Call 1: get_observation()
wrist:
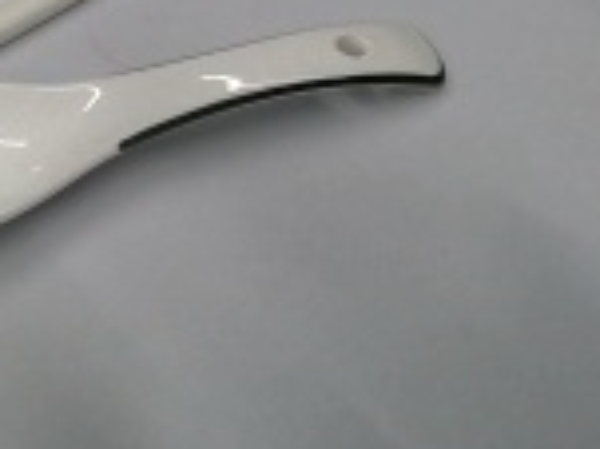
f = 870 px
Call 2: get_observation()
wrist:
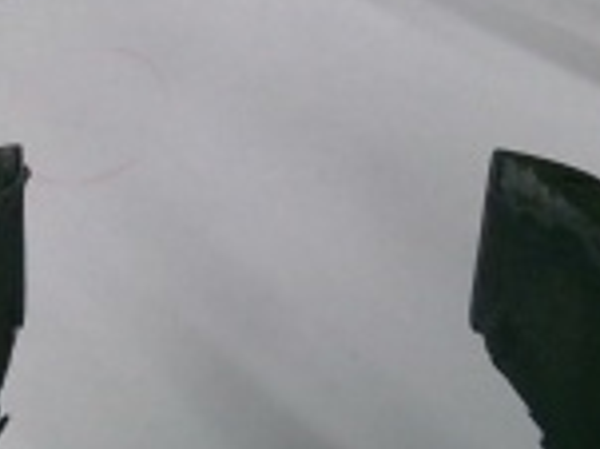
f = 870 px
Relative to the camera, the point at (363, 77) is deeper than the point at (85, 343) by 2.9 cm.
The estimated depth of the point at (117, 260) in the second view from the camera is 17.3 cm.
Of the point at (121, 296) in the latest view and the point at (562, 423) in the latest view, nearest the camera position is the point at (562, 423) in the latest view.
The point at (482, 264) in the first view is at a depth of 15.8 cm.
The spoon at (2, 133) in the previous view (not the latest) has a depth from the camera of 16.5 cm.
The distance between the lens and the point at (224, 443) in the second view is 15.4 cm.
